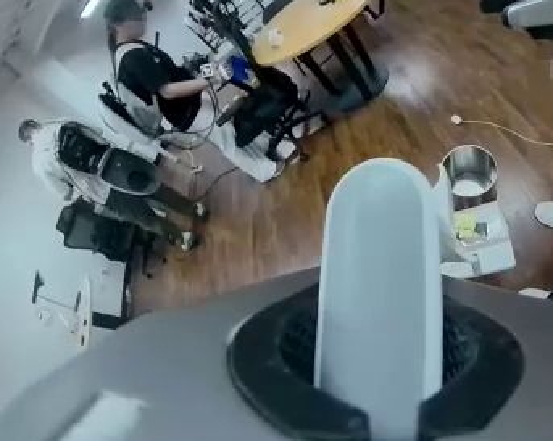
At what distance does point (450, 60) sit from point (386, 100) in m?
0.576

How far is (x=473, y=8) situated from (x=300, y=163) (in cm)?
200.4

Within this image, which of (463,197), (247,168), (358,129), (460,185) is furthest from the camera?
(247,168)

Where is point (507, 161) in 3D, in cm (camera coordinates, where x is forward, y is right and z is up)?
(82.3, 110.8, 22.1)

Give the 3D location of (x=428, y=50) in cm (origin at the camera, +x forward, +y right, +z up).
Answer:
(127.1, 107.7, 125.2)

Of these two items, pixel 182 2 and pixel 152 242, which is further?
pixel 182 2

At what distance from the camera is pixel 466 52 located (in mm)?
1045

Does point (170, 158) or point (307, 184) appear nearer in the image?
point (307, 184)

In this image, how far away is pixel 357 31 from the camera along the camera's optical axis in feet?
6.211

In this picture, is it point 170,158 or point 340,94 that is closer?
point 340,94

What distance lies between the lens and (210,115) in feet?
5.148

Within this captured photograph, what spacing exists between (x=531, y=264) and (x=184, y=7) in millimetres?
6363

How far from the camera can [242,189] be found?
2.215 m

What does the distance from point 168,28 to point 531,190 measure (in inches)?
249.32

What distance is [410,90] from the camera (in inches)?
51.62

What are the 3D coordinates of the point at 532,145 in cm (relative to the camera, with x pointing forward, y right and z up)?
(72.7, 123.6, 28.7)

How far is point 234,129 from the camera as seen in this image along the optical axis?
5.600 ft

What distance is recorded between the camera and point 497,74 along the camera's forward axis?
88.1 cm

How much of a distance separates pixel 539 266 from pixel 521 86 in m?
1.052

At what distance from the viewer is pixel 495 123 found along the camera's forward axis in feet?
2.887

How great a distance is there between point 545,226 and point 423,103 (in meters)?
1.035

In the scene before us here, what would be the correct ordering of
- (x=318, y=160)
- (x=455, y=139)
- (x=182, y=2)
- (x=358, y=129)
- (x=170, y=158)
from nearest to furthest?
1. (x=455, y=139)
2. (x=358, y=129)
3. (x=318, y=160)
4. (x=170, y=158)
5. (x=182, y=2)

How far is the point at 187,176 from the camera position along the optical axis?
10.142ft
